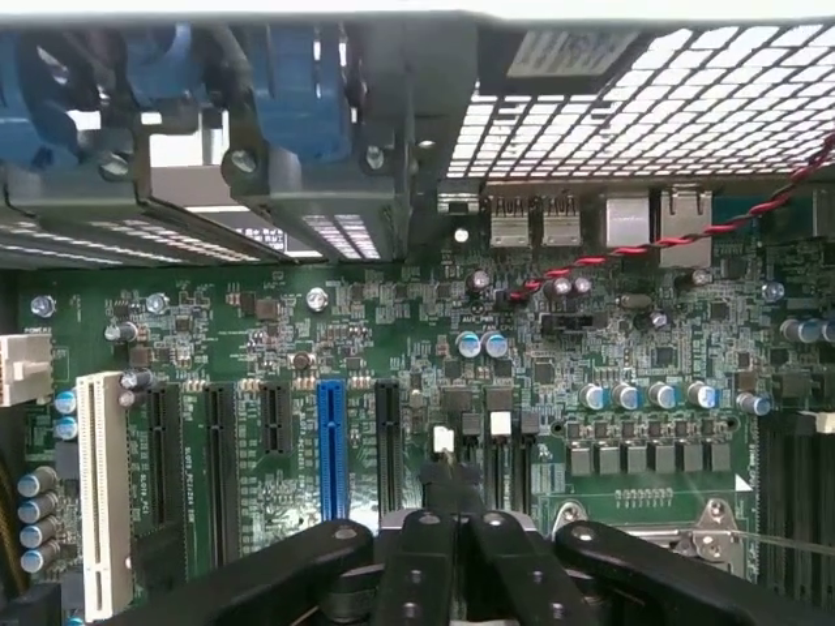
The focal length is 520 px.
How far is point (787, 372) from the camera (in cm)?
19.1
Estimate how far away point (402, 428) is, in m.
0.191
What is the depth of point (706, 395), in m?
0.186
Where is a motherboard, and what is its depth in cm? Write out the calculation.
Position in the image: (291, 398)
Edges: (28, 440), (825, 399)
Size in the image = √((825 - 28)² + (440 - 399)²) = 798 px
Real size ≈ 29.9 cm
Distance from the camera = focal length · real size / size in the image = 520 · 29.9 / 798 = 19.5 cm
